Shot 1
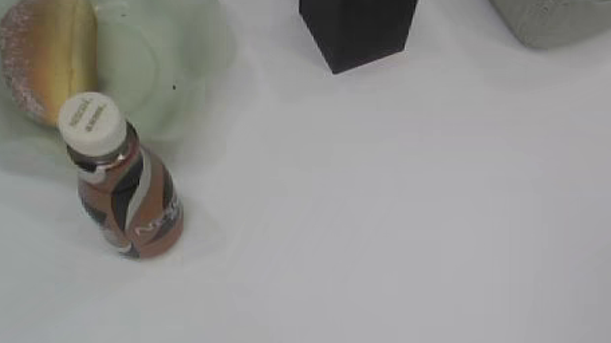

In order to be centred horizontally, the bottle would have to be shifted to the right.
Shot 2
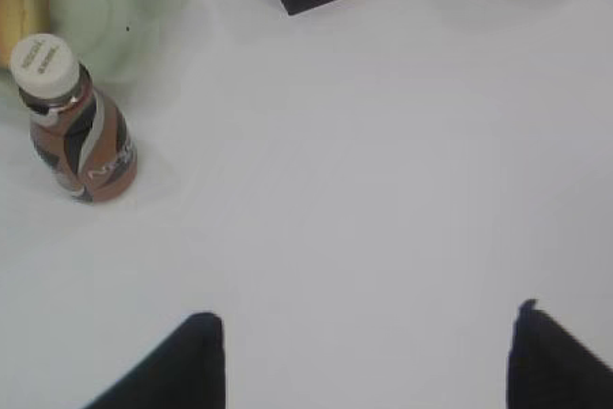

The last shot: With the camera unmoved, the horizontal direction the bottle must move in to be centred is right.
